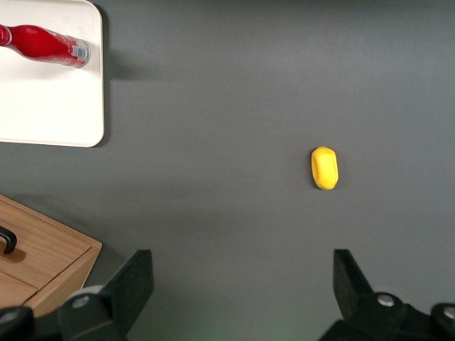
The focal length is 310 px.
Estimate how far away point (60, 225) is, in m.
0.606
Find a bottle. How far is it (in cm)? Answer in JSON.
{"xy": [45, 45], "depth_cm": 44.5}
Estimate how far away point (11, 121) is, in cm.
58.1
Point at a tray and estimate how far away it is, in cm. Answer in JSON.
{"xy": [48, 102], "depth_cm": 57.6}
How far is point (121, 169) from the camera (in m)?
0.599
